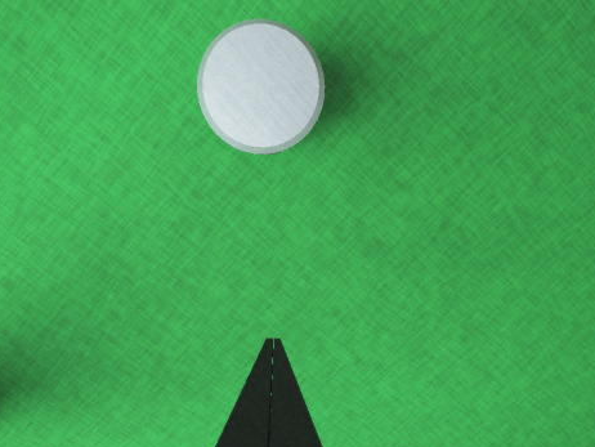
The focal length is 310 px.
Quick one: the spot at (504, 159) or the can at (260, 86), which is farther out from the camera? The spot at (504, 159) is further away.
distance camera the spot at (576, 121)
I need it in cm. Somewhere near 30.5 centimetres.
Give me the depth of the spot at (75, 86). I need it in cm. Estimated at 26.0 centimetres.
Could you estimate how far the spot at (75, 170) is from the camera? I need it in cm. The depth is 27.5 centimetres.
